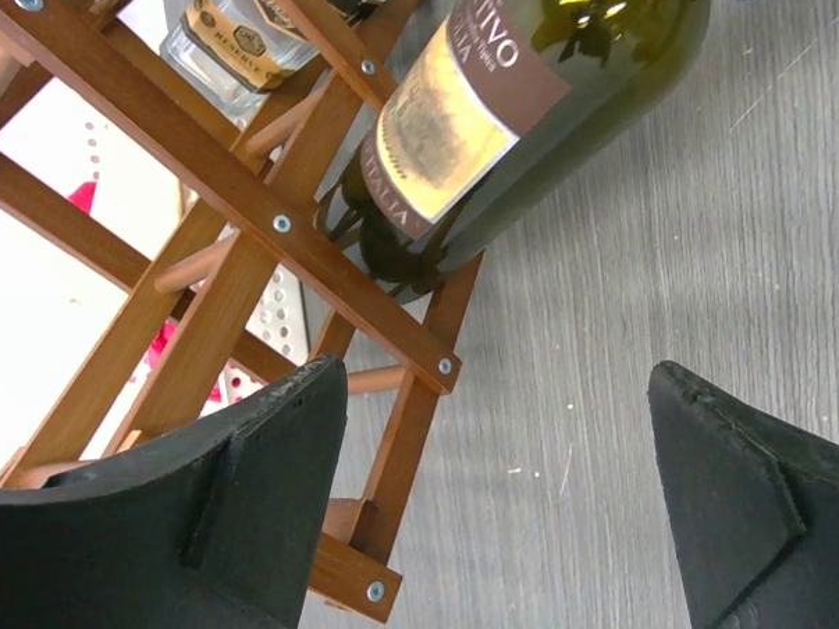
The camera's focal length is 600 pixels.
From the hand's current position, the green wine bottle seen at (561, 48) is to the right.
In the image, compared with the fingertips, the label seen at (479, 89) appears higher.
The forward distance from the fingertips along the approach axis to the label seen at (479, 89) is 10 centimetres.
